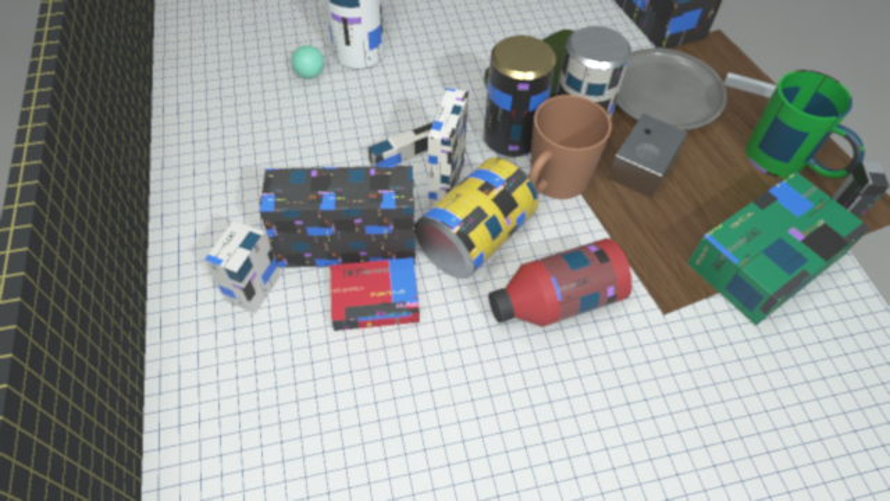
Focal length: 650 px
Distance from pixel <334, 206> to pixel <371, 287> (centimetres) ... 8.9 cm
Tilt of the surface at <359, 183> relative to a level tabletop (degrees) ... 0 deg
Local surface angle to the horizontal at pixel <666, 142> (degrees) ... 0 deg
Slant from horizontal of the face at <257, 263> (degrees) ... 90 deg
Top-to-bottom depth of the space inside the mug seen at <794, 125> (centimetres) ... 9.1 cm
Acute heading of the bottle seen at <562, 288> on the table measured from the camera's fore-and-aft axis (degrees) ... 68 deg
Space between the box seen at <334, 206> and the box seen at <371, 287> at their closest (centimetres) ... 0.5 cm
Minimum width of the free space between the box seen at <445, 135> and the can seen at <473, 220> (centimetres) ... 0.7 cm
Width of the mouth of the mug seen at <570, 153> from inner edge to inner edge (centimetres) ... 7.3 cm
